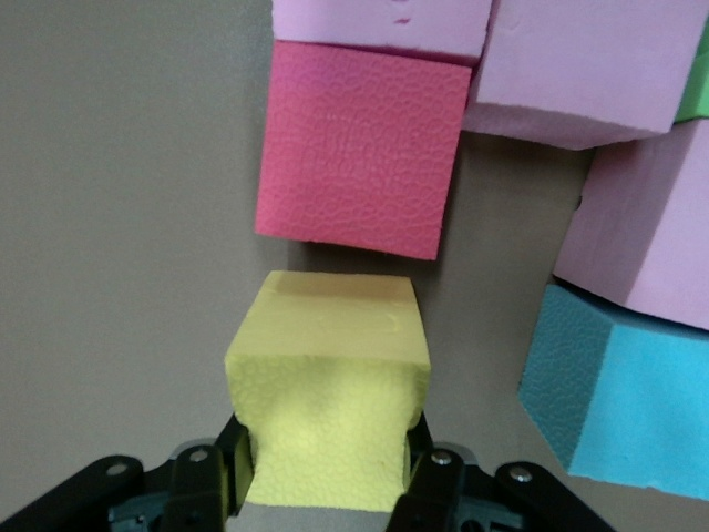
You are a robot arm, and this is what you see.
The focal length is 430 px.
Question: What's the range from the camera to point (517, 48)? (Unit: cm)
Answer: ~12.5 centimetres

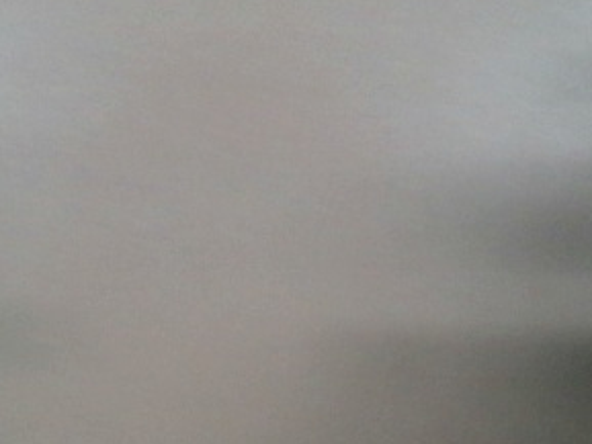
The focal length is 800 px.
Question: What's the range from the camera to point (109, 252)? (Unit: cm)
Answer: ~48.3 centimetres

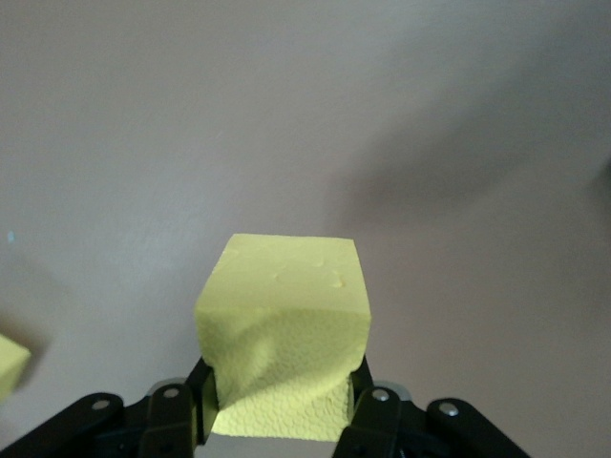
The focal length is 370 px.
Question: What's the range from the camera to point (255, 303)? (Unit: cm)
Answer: ~12.6 centimetres

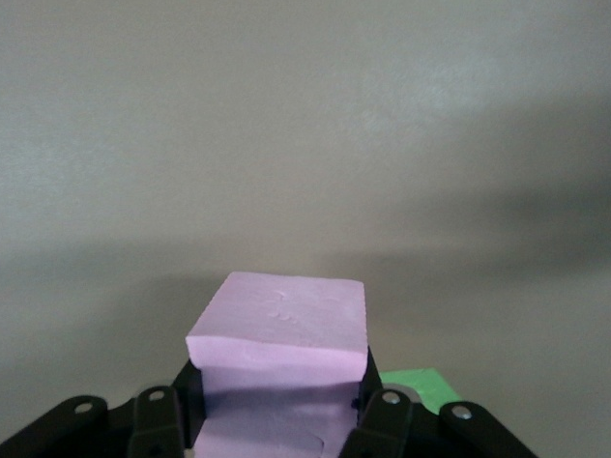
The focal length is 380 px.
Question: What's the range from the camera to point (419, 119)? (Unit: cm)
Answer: ~28.7 centimetres

